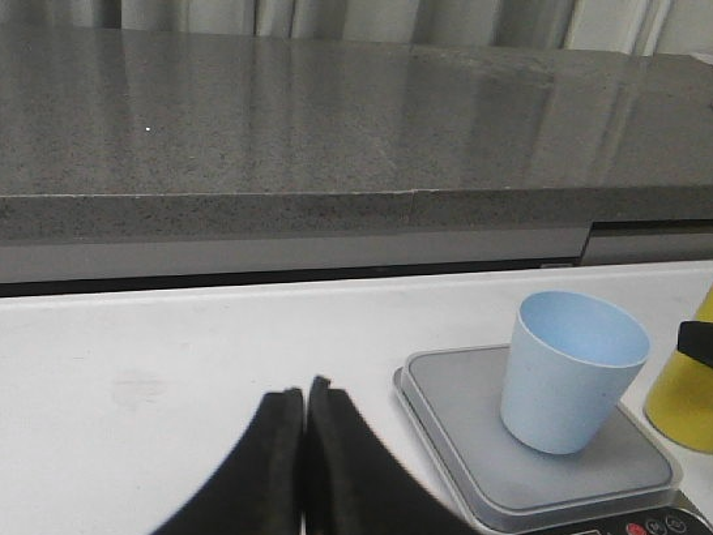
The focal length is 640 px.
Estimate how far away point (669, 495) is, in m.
0.398
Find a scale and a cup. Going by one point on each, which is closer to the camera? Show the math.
Scale: pixel (469, 423), depth ~ 42.6 cm
Cup: pixel (571, 372), depth ~ 36.0 cm
Depths: 36.0 < 42.6
Closer: cup
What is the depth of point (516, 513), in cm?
36.9
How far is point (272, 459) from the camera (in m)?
0.093
